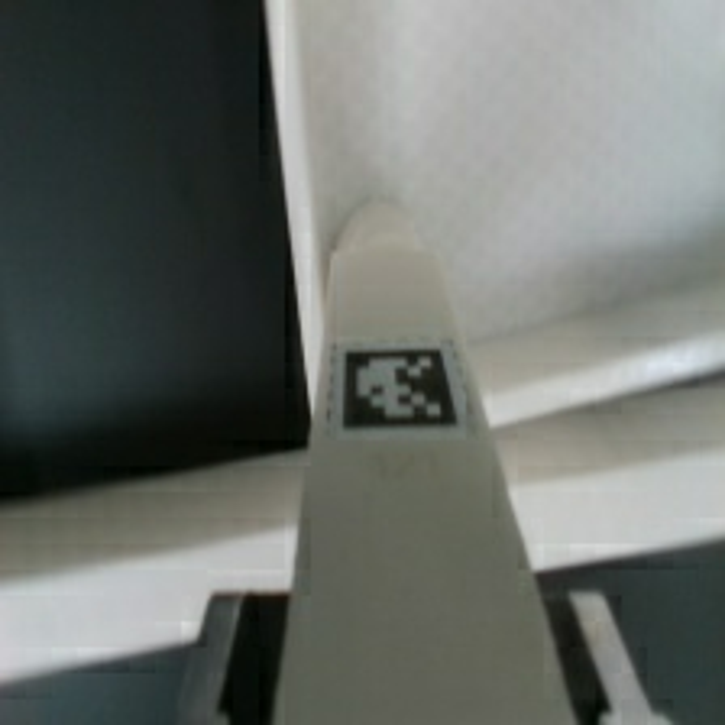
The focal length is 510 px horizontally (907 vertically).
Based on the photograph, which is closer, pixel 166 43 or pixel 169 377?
pixel 166 43

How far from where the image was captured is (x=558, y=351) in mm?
181

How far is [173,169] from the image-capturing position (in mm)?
173

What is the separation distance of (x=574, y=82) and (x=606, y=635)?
4.75 inches

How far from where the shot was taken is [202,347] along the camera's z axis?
7.36 inches

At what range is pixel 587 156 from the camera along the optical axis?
17.8cm

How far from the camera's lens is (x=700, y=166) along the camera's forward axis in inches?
7.14

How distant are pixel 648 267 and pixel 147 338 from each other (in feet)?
0.60

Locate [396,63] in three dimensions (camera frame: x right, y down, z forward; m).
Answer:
(0.009, -0.054, 0.168)

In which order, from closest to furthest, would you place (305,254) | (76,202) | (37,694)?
1. (305,254)
2. (76,202)
3. (37,694)

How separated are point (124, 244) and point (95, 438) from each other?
0.149 feet

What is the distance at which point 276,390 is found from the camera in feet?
0.63

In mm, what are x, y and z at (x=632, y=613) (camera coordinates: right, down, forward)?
(116, 63, 224)

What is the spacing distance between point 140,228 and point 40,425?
0.196 ft

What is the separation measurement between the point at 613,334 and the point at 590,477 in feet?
0.10

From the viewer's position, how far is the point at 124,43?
163 mm

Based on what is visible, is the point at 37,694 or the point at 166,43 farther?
the point at 37,694

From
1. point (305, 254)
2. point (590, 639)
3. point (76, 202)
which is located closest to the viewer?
point (590, 639)

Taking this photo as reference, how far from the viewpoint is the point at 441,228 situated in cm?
18.1

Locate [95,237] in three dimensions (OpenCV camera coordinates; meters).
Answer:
(-0.093, -0.023, 0.176)

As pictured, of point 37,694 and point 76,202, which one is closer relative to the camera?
point 76,202

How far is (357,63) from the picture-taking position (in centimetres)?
16.7

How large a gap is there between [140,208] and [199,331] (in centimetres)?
3.0
